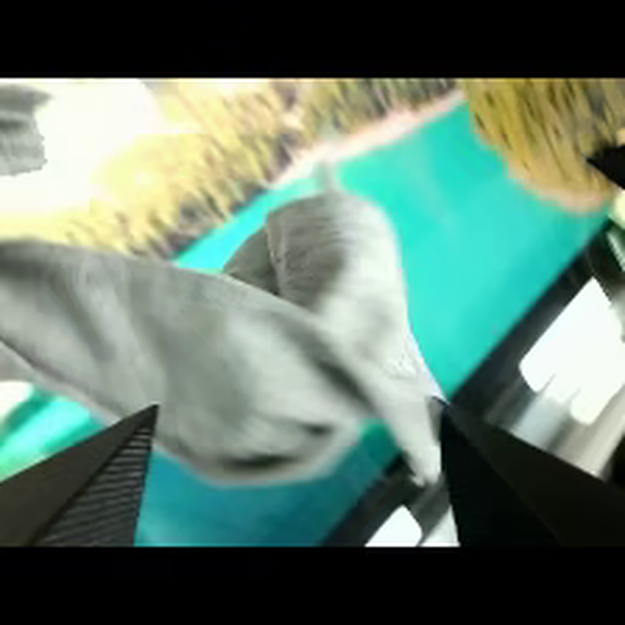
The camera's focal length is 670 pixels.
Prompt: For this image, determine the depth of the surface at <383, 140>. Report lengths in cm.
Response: 56.2

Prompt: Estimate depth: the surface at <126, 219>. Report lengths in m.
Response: 0.449

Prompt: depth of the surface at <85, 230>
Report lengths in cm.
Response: 43.3

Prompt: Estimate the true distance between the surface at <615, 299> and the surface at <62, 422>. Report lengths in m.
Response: 0.595

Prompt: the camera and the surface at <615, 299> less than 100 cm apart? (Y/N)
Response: Y.

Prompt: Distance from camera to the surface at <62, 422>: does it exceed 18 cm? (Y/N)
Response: Y.

